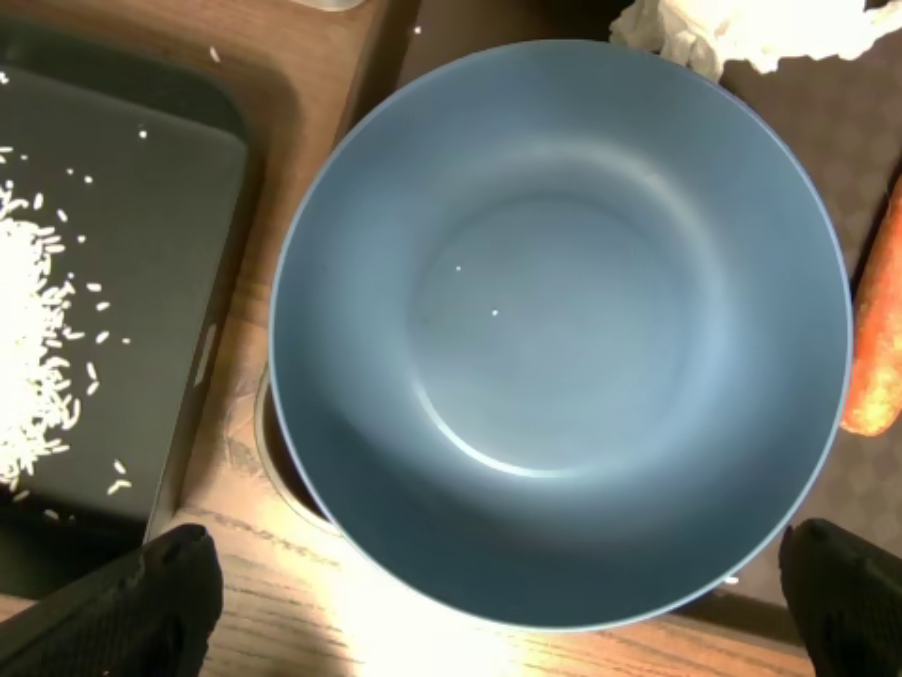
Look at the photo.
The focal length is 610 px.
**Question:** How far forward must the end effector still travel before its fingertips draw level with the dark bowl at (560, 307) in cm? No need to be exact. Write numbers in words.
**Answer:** Sixteen centimetres

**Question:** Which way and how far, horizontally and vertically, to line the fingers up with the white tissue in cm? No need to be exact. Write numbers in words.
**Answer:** Right eight centimetres; up seven centimetres

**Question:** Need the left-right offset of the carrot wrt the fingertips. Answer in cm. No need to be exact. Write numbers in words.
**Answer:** Right sixteen centimetres

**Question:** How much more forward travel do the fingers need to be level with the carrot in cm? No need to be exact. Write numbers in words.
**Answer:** Sixteen centimetres

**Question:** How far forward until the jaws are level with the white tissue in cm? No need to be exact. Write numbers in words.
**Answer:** Nineteen centimetres

